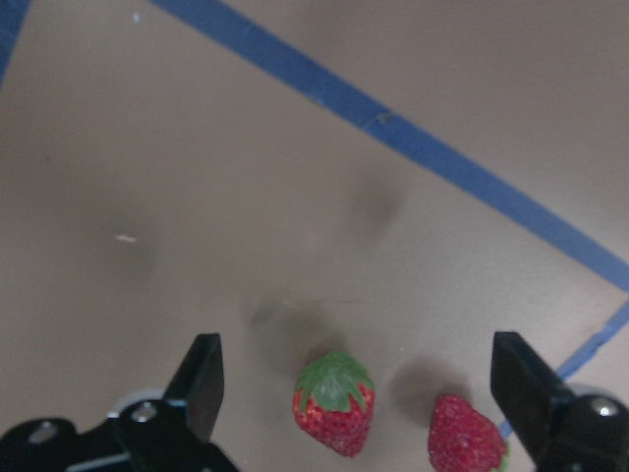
Q1. Does the strawberry located at column 332, row 397 measure less than 3 inches from side to side? (Y/N)
A1. Y

